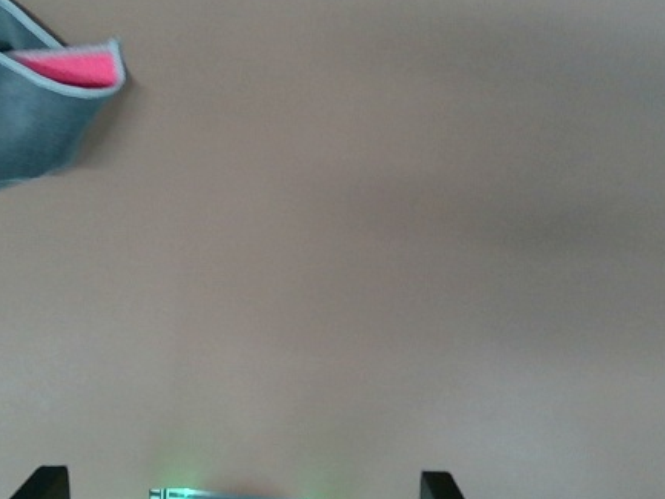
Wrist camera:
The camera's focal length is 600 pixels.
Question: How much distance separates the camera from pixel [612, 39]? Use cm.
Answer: 40.1 cm.

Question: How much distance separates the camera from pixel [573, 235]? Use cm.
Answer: 48.2 cm.

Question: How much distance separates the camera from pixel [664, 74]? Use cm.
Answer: 41.6 cm.

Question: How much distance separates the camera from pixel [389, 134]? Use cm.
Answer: 42.6 cm.

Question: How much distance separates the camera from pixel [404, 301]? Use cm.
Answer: 50.8 cm.

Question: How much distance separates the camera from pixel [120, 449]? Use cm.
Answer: 59.3 cm.

